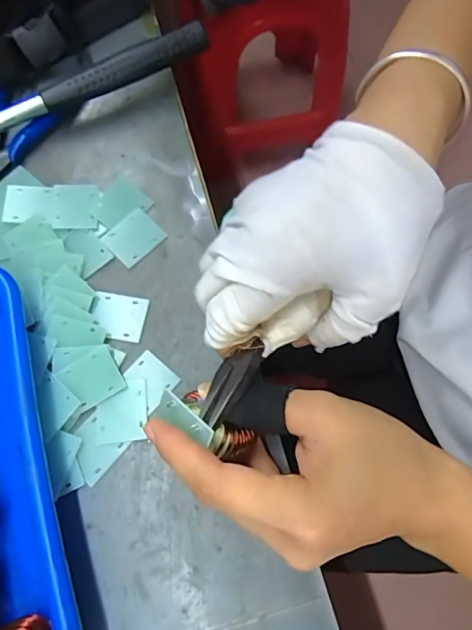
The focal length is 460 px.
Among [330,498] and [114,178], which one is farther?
[114,178]

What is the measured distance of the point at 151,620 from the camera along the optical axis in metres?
0.232

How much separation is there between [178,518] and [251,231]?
16.0 cm

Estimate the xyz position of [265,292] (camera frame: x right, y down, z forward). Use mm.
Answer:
(13, -10, 198)

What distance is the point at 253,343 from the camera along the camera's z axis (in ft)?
0.711

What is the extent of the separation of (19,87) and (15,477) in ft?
0.943

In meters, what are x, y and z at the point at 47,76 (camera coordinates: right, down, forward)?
(-0.148, -0.188, 0.358)

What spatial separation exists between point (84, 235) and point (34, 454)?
0.140 m

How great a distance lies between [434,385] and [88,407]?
259 millimetres

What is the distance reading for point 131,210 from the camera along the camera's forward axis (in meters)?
0.312

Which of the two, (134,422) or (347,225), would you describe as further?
(134,422)

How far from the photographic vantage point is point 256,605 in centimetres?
23.5

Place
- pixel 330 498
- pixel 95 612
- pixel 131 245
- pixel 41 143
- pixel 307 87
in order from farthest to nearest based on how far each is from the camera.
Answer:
1. pixel 307 87
2. pixel 41 143
3. pixel 131 245
4. pixel 95 612
5. pixel 330 498

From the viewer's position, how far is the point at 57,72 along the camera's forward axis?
1.193ft

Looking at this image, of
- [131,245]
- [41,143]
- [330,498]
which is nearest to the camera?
[330,498]

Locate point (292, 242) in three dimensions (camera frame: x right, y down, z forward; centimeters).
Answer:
(2.4, -3.1, 19.1)

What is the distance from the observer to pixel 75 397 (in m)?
0.263

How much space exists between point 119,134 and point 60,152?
0.148ft

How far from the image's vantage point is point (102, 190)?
1.039ft

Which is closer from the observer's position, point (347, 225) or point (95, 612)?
point (347, 225)

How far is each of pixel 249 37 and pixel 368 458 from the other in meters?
0.946

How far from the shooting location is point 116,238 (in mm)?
304

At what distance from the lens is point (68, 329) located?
0.279 metres
